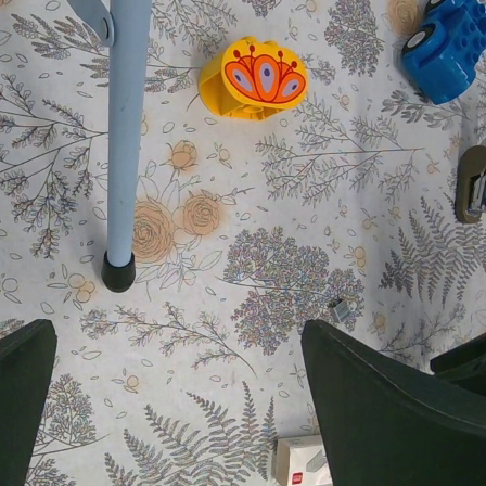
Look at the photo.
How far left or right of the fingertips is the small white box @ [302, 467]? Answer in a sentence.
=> It comes to 8 centimetres right.
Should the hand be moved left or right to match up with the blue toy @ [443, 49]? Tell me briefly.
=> Right!
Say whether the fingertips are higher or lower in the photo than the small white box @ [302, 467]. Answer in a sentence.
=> The fingertips are higher in the photo.
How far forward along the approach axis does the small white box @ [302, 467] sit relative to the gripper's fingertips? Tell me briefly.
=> 2 centimetres from the fingertips.
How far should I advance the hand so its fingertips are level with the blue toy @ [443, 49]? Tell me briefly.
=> 27 centimetres along the approach axis.
